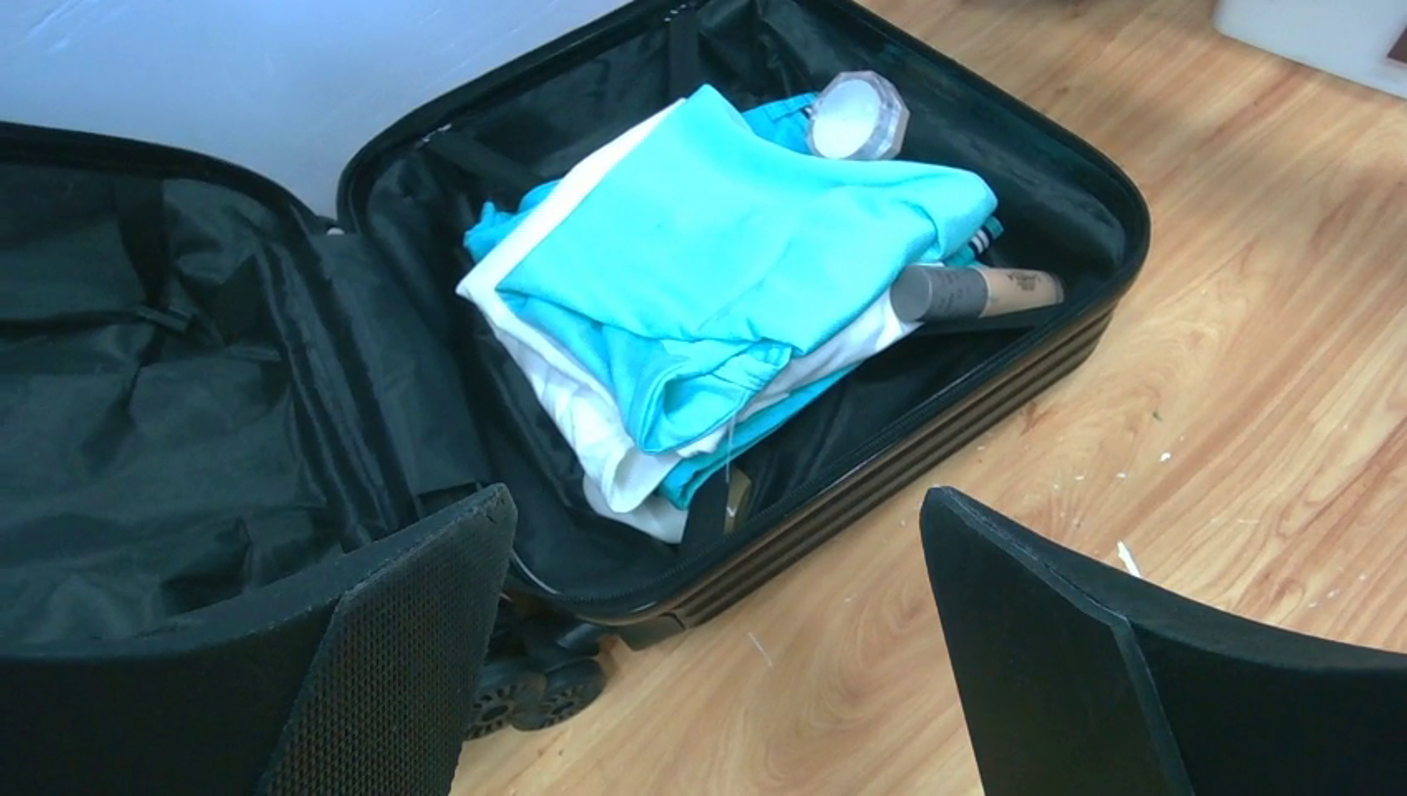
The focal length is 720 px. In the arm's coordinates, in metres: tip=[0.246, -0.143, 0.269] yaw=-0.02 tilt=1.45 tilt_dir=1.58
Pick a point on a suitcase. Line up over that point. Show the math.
Suitcase: at (929, 470)
Going straight down, the gripper lands at: (835, 717)
Offset right in the picture ~ 0.061 m
Offset up in the picture ~ 0.116 m
Picture right, in the arm's axes = (cos(yaw), sin(yaw)) = (cos(-0.02), sin(-0.02)) = (1.000, -0.020)
Picture up, in the arm's axes = (-sin(yaw), cos(yaw)) = (0.020, 1.000)
Move = offset right * picture right + offset up * picture up = 0.061 * (1.000, -0.020) + 0.116 * (0.020, 1.000) = (0.063, 0.115) m
New position = tip + move = (0.246, -0.143) + (0.063, 0.115) = (0.309, -0.028) m
Length of the move = sqrt(0.063**2 + 0.115**2) = 0.131 m
Lined up before the move (within 0.02 m)? 0.131 >= 0.02, so no
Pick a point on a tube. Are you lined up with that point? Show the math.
Tube: at (981, 294)
Going straight down, the gripper lands at: (835, 717)
Offset right in the picture ~ 0.100 m
Offset up in the picture ~ 0.202 m
Picture right, in the arm's axes = (cos(yaw), sin(yaw)) = (cos(-0.02), sin(-0.02)) = (1.000, -0.020)
Picture up, in the arm's axes = (-sin(yaw), cos(yaw)) = (0.020, 1.000)
Move = offset right * picture right + offset up * picture up = 0.100 * (1.000, -0.020) + 0.202 * (0.020, 1.000) = (0.104, 0.200) m
New position = tip + move = (0.246, -0.143) + (0.104, 0.200) = (0.350, 0.057) m
Length of the move = sqrt(0.104**2 + 0.200**2) = 0.225 m
Lined up (within 0.02 m)? 0.225 >= 0.02, so no
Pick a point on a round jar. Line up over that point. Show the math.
Round jar: at (860, 113)
Going straight down, the gripper lands at: (835, 717)
Offset right in the picture ~ 0.049 m
Offset up in the picture ~ 0.357 m
Picture right, in the arm's axes = (cos(yaw), sin(yaw)) = (cos(-0.02), sin(-0.02)) = (1.000, -0.020)
Picture up, in the arm's axes = (-sin(yaw), cos(yaw)) = (0.020, 1.000)
Move = offset right * picture right + offset up * picture up = 0.049 * (1.000, -0.020) + 0.357 * (0.020, 1.000) = (0.056, 0.356) m
New position = tip + move = (0.246, -0.143) + (0.056, 0.356) = (0.302, 0.213) m
Length of the move = sqrt(0.056**2 + 0.356**2) = 0.360 m
Lined up before the move (within 0.02 m)? 0.360 >= 0.02, so no
